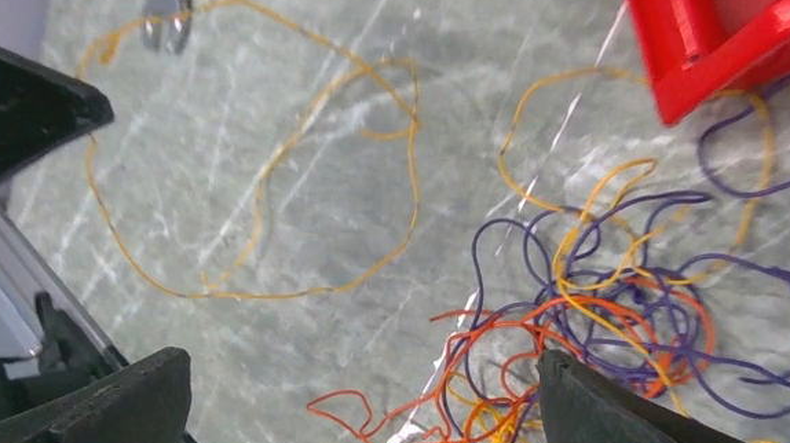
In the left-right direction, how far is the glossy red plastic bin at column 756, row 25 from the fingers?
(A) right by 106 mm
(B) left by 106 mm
A

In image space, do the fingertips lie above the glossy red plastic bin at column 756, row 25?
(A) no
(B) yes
A

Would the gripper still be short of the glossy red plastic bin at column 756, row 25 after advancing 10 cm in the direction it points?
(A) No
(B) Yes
A

